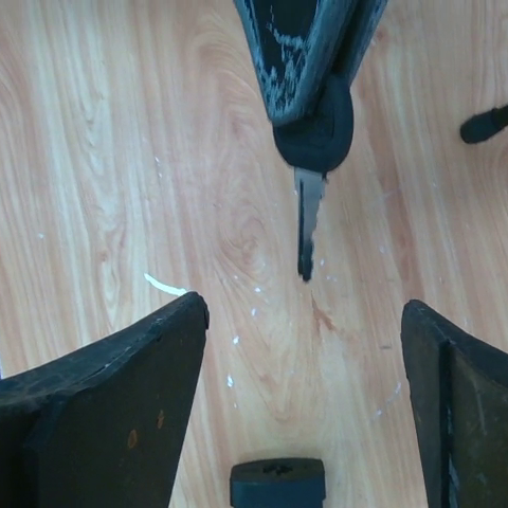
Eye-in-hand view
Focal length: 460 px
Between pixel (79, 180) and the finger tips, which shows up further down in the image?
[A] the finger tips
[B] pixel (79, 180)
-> [A]
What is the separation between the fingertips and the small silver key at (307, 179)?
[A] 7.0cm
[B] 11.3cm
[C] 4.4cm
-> [C]
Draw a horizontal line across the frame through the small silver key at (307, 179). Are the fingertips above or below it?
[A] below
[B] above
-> [A]
